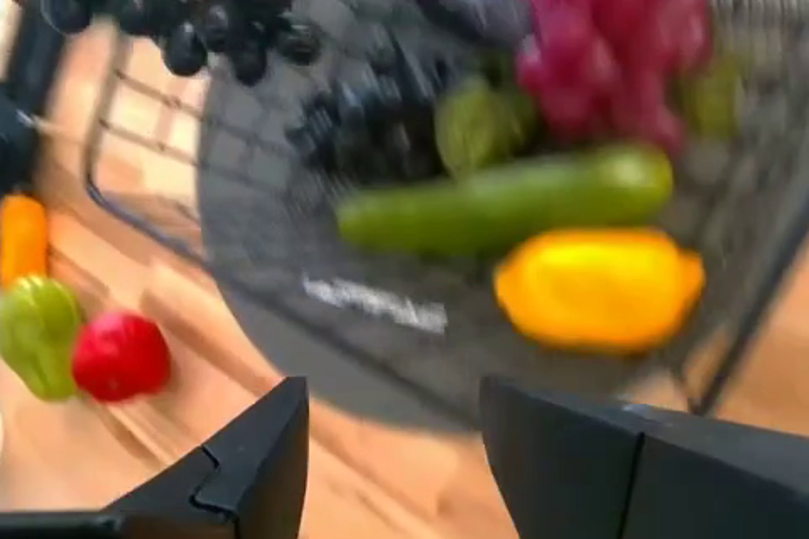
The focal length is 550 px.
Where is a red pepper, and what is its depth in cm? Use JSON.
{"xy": [120, 350], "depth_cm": 37.5}
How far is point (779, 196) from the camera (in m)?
0.228
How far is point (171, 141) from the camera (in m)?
0.428
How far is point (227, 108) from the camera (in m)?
0.396
